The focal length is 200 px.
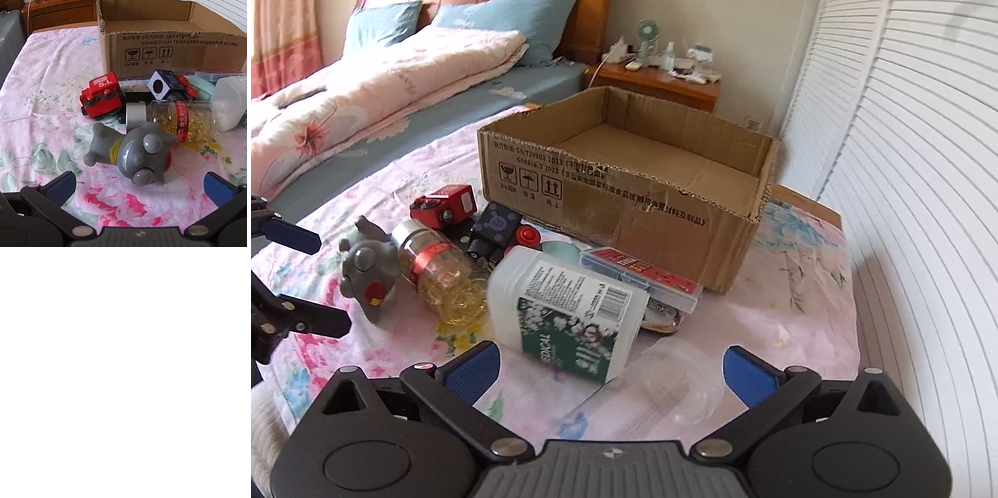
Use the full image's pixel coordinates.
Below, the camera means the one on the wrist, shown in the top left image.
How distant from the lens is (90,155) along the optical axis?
16.5cm

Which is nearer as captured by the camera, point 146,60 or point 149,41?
point 149,41

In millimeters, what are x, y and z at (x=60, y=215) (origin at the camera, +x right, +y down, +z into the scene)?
(-26, 36, 70)

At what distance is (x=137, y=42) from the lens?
0.24m

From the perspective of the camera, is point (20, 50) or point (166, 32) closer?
point (166, 32)

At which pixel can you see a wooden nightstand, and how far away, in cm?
(58,5), 94.0 cm

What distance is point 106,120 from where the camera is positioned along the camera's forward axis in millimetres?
236

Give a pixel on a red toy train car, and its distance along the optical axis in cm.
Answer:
(102, 97), 22.0 cm

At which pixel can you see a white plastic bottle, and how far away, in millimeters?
(243, 102), 184 millimeters

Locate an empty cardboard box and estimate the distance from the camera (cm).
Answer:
(169,37), 24.4 cm

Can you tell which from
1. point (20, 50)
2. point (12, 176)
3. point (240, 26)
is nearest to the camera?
point (12, 176)

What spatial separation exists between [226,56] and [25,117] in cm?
32.0

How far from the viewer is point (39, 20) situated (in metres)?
0.97

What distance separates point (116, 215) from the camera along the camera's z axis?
0.530ft

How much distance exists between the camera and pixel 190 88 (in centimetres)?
23.5

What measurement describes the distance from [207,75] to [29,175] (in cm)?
26.5

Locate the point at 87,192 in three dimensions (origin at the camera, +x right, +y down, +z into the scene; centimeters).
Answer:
(-3.5, 6.5, 17.6)

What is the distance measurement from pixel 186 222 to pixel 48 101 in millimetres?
226

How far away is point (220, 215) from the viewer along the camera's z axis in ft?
0.21

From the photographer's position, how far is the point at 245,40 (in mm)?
261

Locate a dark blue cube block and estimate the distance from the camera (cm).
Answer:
(164, 84), 22.2 cm

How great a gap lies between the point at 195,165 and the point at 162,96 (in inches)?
3.48

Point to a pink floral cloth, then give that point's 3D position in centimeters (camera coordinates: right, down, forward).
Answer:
(37,134), at (-10.5, 1.3, 22.4)
